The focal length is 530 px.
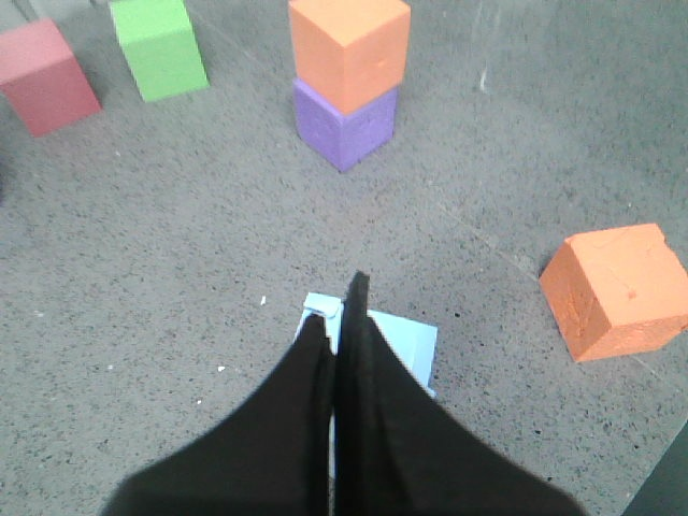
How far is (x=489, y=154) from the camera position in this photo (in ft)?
1.470

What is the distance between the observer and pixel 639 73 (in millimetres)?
501

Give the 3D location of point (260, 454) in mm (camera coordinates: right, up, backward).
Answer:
(-10, -27, -65)

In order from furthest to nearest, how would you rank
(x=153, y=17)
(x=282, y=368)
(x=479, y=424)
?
(x=153, y=17) → (x=479, y=424) → (x=282, y=368)

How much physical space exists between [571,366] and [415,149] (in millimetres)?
209

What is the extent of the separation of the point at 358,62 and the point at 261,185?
0.131 metres

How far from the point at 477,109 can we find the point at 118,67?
13.41 inches

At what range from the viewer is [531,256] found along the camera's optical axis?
39.2 centimetres

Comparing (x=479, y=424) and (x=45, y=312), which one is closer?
(x=479, y=424)

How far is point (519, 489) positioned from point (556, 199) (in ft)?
1.294

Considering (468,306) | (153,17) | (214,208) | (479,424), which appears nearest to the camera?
(479,424)

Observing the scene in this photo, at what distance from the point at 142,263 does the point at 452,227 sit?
0.769ft

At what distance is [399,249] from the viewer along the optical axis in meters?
0.396

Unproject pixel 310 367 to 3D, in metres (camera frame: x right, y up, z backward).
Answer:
(-0.006, -0.024, -0.095)

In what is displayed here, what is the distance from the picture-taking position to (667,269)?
31.7 cm

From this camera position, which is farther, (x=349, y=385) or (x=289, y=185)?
(x=289, y=185)

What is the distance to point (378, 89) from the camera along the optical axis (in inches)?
15.47

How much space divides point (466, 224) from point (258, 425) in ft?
1.159

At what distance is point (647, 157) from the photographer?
0.445 metres

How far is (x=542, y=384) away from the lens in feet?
1.116

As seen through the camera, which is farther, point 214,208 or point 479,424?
point 214,208

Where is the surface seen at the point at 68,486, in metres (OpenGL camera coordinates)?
(-0.161, -0.147, -0.309)

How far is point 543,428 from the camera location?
0.326 m
